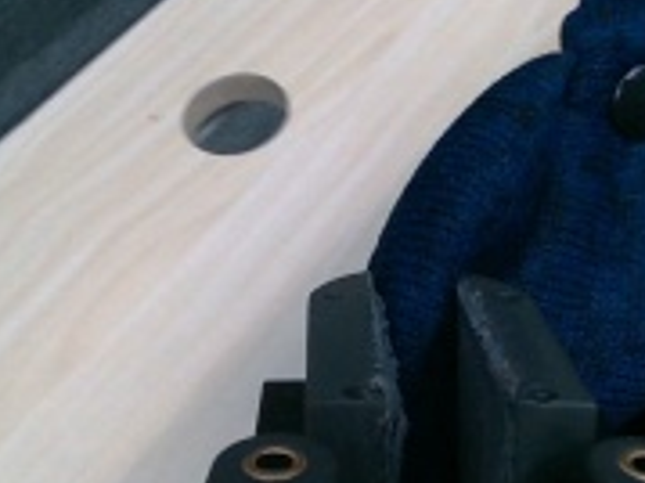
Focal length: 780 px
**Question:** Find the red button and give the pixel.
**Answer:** No red button in view, so I can't say.

**Question:** Where in the image do you see a dark button, and how far from the camera (in mm)?
**Answer:** (x=639, y=91), 116 millimetres

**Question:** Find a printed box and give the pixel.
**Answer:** The camera can't see the printed box from here.

